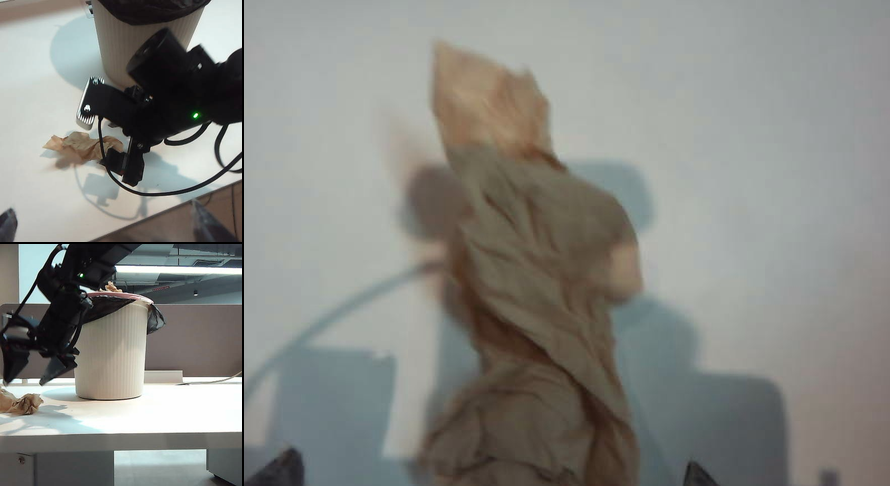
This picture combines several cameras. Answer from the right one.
[request] Give the along-axis distance from the fingertip plane to the wad @ (532, 335). Round it.
[reply] 5 centimetres in the pointing direction.
